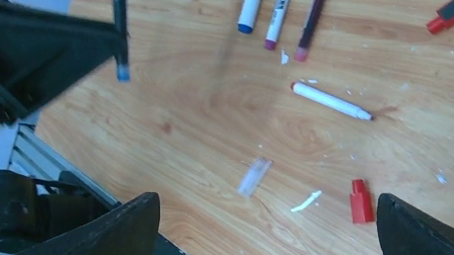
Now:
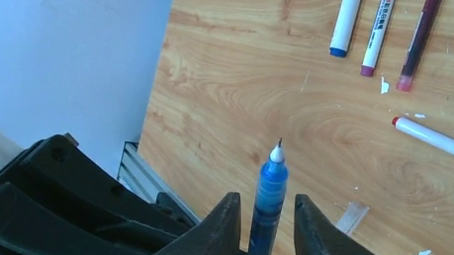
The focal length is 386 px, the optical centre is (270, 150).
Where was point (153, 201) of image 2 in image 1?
[55, 179]
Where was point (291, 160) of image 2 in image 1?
[201, 127]
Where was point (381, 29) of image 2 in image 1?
[281, 9]
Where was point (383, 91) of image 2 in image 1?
[283, 62]
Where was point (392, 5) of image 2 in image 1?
out of view
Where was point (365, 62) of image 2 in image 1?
[268, 37]
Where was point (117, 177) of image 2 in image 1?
[9, 162]
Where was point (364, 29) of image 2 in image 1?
[267, 9]
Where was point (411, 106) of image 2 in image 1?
[306, 73]
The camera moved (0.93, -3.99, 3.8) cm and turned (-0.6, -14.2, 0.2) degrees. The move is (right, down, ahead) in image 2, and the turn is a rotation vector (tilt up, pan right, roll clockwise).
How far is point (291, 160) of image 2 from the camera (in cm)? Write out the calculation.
Match in image 1: (201, 127)
Lens distortion: small
Corrected for the turn = (201, 127) rotated by (0.6, 14.2, -0.2) degrees = (297, 123)
Shift in y = 123 − 160 = -37 px
Pixels from centre = 123 − 150 = -27 px
Depth = (focal length × move down − pixels from centre × move ahead) ÷ shift = (386 × (-3.99) − (-27) × 3.8) ÷ (-37) = (-1540.14 − (-102.6)) ÷ (-37) = -1437.54 ÷ (-37) = 38.9 cm
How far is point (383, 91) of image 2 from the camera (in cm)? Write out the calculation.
Match in image 1: (283, 62)
Lens distortion: small
Corrected for the turn = (283, 62) rotated by (0.6, 14.2, -0.2) degrees = (381, 54)
Shift in y = 54 − 91 = -37 px
Pixels from centre = 54 − 150 = -96 px
Depth = (focal length × move down − pixels from centre × move ahead) ÷ shift = (386 × (-3.99) − (-96) × 3.8) ÷ (-37) = (-1540.14 − (-364.8)) ÷ (-37) = -1175.34 ÷ (-37) = 31.8 cm
